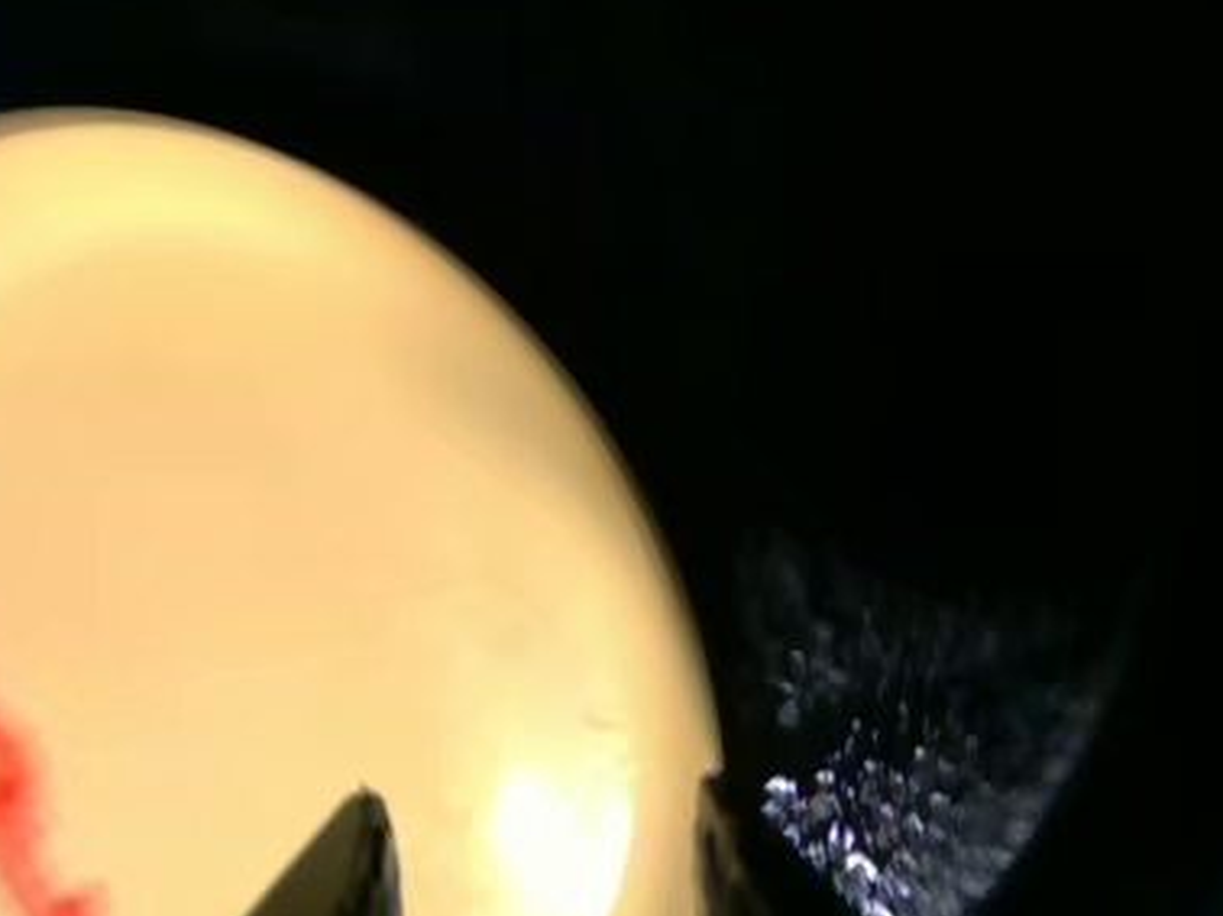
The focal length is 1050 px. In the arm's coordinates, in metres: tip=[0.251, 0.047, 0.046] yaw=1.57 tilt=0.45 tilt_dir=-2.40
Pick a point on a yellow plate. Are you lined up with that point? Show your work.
Yellow plate: pixel (147, 538)
Spot straight below the gripper: (635, 702)
Error right in the image ≈ -0.080 m
Error up in the image ≈ 0.018 m
Image right, in the arm's axes = (cos(yaw), sin(yaw)) = (cos(1.57), sin(1.57)) = (0.001, 1.000)
Image up, in the arm's axes = (-sin(yaw), cos(yaw)) = (-1.000, 0.001)
Move = error right × image right + error up × image up = -0.080 × (0.001, 1.000) + 0.018 × (-1.000, 0.001) = (-0.018, -0.080) m
New position = tip + move = (0.251, 0.047) + (-0.018, -0.080) = (0.233, -0.033) m
Length of the move = √((-0.018)² + (-0.080)²) = 0.082 m
Lined up (within 0.02 m)? 0.082 ≥ 0.02, so no
